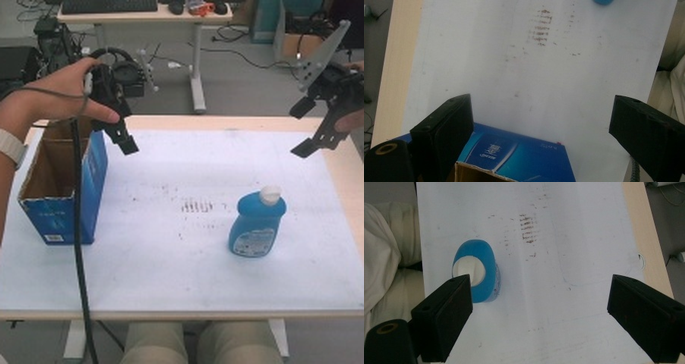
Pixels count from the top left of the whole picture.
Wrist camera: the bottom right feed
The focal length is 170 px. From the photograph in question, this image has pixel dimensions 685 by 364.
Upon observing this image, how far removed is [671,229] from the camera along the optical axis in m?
1.258

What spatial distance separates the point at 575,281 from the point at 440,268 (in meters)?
0.306

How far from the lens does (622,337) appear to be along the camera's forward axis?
376mm

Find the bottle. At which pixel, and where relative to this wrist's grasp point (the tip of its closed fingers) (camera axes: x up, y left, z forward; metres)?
[474,271], offset (0.008, 0.059, 0.056)

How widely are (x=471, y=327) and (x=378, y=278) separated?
28.7 cm

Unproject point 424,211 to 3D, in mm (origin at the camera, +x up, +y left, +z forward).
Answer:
(139, 227, 371)

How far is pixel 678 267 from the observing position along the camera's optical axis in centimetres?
120.6

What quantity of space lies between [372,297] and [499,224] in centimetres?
37.1

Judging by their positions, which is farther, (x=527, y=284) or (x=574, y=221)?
(x=574, y=221)

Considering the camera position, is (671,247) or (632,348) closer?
(632,348)

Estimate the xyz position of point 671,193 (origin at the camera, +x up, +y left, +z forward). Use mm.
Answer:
(635, -1178, 1310)

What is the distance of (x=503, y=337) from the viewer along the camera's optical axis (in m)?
0.351

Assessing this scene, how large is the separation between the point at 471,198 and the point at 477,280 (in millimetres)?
291

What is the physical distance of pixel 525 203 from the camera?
0.398 meters

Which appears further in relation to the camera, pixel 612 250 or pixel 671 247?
pixel 671 247

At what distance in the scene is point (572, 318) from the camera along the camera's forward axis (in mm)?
371

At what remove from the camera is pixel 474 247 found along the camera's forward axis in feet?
0.684

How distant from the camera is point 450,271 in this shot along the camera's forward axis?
359 mm
